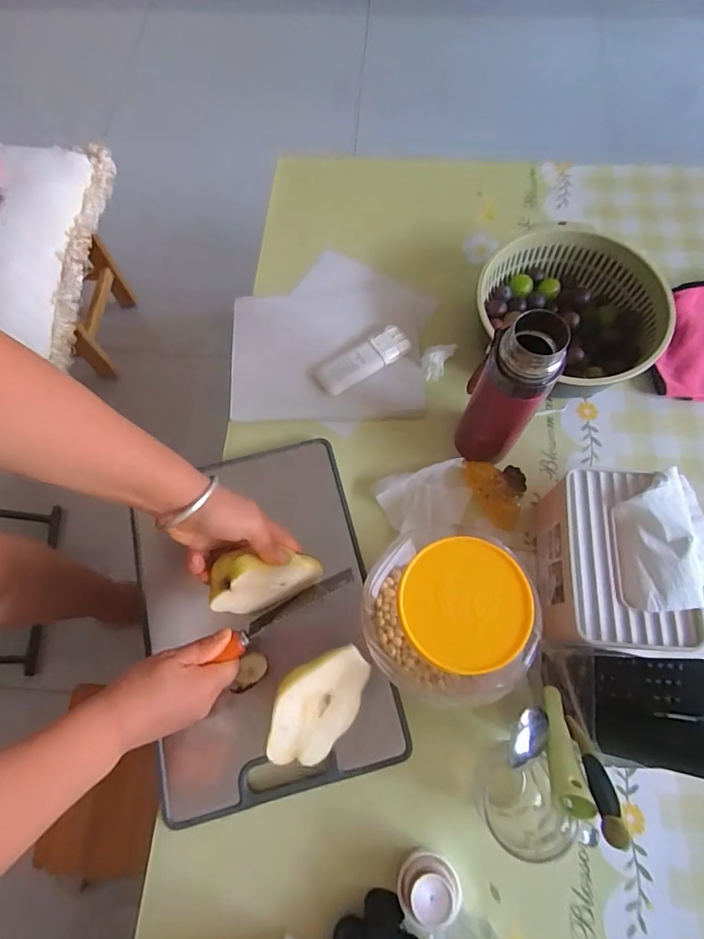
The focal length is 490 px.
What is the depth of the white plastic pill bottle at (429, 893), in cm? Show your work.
Endpoints: (428, 850), (428, 938)
Actual size ≈ 7.8 cm
Apparent size = 938 - 850 = 88 px
Distance = focal length · actual size / apparent size = 490 · 7.8 / 88 = 43.4 cm
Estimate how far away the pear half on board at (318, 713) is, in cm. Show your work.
Endpoints: (344, 646), (305, 767)
Actual size ≈ 11.9 cm
Apparent size = √((344 - 305)² + (767 - 646)²) = 127 px
Distance = focal length · actual size / apparent size = 490 · 11.9 / 127 = 45.9 cm
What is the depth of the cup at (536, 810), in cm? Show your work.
Endpoints: (492, 748), (556, 860)
Actual size ≈ 11.4 cm
Apparent size = √((556 - 492)² + (860 - 748)²) = 129 px
Distance = focal length · actual size / apparent size = 490 · 11.4 / 129 = 43.3 cm
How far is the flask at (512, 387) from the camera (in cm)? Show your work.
Endpoints: (555, 312), (464, 458)
Actual size ≈ 17.8 cm
Apparent size = √((555 - 464)² + (458 - 312)²) = 172 px
Distance = focal length · actual size / apparent size = 490 · 17.8 / 172 = 50.7 cm
